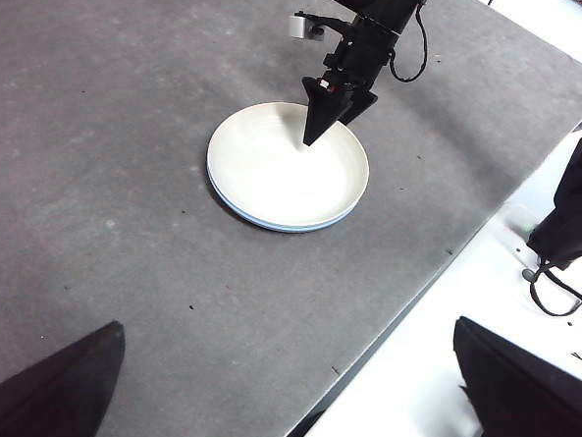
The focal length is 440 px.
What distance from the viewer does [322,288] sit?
0.493 m

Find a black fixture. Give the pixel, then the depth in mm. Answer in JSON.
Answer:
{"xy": [567, 213], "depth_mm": 500}

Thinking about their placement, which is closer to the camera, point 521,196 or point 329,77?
point 329,77

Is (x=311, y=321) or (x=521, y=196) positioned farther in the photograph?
(x=521, y=196)

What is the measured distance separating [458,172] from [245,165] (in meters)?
0.309

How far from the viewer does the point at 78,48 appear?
25.85 inches

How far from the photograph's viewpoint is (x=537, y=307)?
52.3 cm

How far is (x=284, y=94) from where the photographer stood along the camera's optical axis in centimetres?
67.7

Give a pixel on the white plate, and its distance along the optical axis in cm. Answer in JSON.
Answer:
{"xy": [274, 170], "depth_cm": 56.6}

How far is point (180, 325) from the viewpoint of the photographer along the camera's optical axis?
1.443ft

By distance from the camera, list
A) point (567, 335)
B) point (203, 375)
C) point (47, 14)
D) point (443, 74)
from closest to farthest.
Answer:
point (203, 375) < point (567, 335) < point (47, 14) < point (443, 74)

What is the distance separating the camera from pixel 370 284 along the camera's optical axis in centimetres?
50.7

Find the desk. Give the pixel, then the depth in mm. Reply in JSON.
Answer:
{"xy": [86, 136], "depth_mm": 562}

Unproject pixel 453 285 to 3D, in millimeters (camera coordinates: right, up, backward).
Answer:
(192, -79, -525)

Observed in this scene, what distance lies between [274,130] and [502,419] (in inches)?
21.20

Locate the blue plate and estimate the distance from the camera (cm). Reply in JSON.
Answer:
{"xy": [264, 224], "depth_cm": 51.0}

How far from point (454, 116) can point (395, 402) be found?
1.550 ft

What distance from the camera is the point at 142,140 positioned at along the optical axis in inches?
22.60

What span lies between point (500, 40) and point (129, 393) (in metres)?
0.889

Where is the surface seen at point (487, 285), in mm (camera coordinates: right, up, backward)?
(233, -80, -531)

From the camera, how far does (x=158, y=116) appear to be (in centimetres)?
60.6
